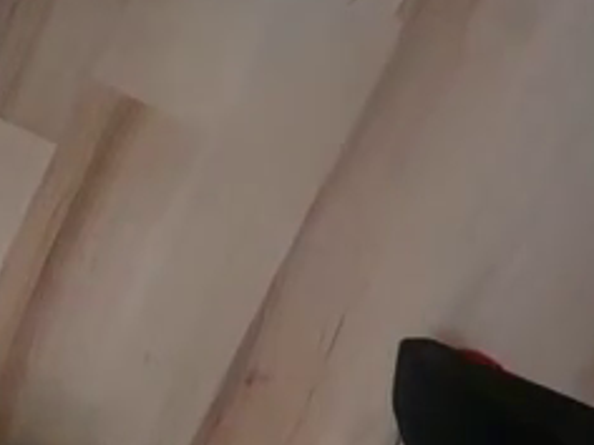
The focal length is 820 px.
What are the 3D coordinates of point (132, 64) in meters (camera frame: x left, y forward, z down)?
(0.058, 0.283, -0.056)

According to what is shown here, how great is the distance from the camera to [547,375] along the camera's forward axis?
1.130 ft

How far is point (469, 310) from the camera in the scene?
0.331m

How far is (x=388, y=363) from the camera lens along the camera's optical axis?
1.071 feet

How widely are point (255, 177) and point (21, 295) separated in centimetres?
9.6

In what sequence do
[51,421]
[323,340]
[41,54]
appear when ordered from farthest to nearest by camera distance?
[323,340] → [51,421] → [41,54]

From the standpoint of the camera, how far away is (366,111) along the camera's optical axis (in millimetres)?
308

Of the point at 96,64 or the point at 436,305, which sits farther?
the point at 436,305

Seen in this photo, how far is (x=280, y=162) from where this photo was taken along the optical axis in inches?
11.92

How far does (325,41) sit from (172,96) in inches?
2.28

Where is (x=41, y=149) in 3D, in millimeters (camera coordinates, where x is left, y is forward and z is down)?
(90, 279, -26)

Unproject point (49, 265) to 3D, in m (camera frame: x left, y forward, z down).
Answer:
(0.090, 0.286, 0.016)

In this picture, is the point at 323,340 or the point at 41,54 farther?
the point at 323,340

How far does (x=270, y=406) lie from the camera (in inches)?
12.47

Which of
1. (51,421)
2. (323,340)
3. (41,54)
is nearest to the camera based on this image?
(41,54)

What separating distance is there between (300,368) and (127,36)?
14.0 centimetres

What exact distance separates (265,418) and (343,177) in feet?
0.316

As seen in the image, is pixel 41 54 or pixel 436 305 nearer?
pixel 41 54

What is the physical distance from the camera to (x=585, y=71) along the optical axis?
1.077 feet

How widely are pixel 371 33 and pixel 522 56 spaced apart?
0.057 m

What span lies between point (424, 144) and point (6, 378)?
0.579 feet

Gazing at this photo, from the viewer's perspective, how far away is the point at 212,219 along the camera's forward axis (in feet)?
0.983

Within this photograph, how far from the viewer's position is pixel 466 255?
327 mm
